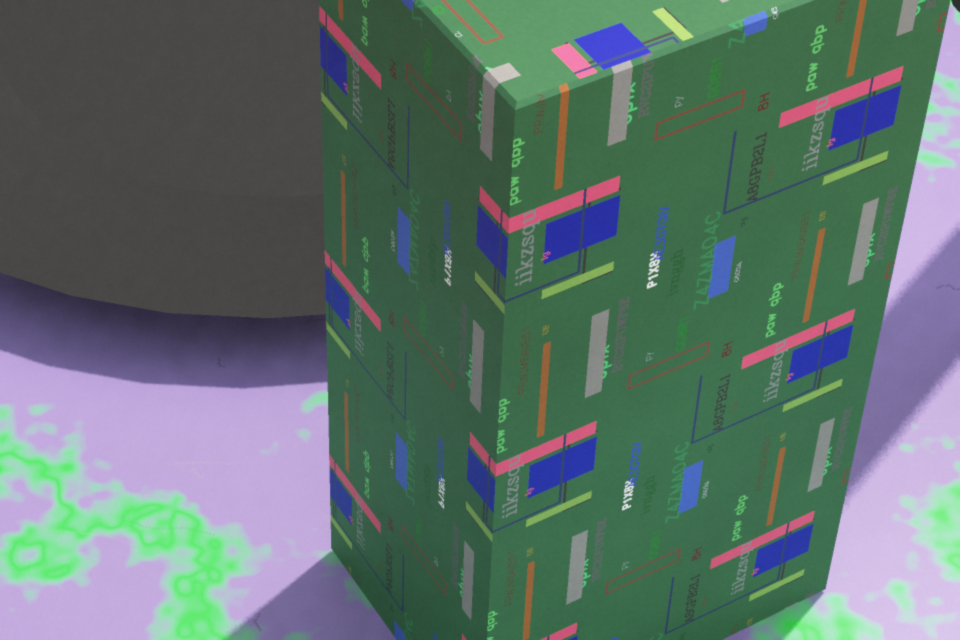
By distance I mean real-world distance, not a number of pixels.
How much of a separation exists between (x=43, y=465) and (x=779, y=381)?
179 mm

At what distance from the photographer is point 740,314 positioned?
0.431 m

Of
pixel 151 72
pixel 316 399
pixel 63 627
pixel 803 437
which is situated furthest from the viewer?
pixel 151 72

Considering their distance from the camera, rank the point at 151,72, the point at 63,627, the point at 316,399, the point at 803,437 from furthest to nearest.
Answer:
the point at 151,72, the point at 316,399, the point at 63,627, the point at 803,437

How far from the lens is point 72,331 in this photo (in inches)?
22.35

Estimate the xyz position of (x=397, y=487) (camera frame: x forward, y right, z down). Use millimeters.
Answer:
(469, -16, 33)

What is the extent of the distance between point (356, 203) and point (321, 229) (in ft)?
0.486

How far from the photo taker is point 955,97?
2.104 feet

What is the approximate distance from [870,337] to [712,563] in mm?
59

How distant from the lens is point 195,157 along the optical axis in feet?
1.995

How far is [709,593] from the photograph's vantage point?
491mm

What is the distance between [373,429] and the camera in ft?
1.540

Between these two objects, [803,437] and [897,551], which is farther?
[897,551]

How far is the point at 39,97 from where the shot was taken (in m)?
0.623

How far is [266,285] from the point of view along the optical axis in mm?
559

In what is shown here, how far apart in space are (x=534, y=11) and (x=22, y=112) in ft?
0.891

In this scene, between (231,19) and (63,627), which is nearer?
(63,627)

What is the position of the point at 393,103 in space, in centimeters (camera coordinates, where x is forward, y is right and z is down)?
(40.3, -1.5, -3.7)

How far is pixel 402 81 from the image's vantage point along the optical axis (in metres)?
0.396

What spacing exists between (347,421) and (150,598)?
66 millimetres

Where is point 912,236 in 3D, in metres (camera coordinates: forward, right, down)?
(0.601, 0.110, -0.021)

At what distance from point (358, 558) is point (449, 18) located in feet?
0.542

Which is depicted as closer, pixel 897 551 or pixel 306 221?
pixel 897 551
